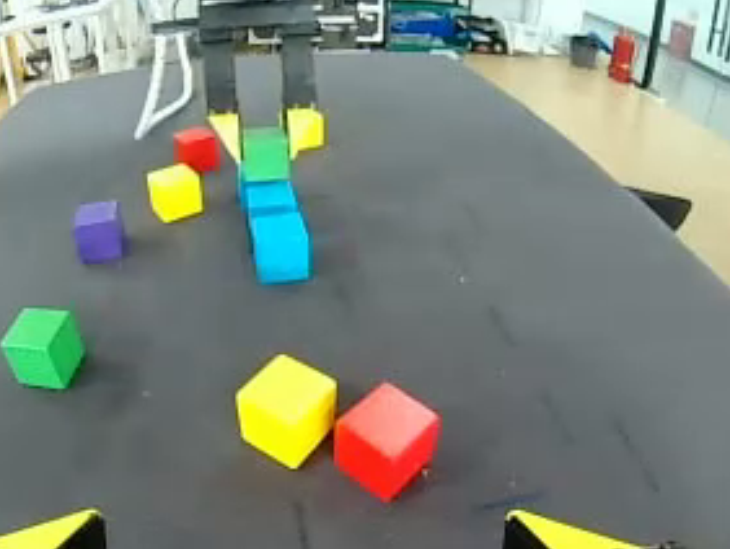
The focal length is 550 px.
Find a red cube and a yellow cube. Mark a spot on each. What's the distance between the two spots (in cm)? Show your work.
Red cube: at (387, 436), depth ≈ 20.3 cm
Yellow cube: at (288, 405), depth ≈ 21.5 cm
Offset across the image ≈ 3.9 cm
Depth offset = 21.5 − 20.3 = 1.2 cm
Distance = √(offset across the image² + depth offset²) = √(3.9² + 1.2²) = 4.1 cm
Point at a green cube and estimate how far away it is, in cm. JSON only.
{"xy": [40, 345], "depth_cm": 24.0}
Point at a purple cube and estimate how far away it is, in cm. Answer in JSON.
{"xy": [97, 224], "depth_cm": 32.8}
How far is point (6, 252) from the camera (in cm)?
35.9
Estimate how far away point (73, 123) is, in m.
0.569
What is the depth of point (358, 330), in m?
0.297
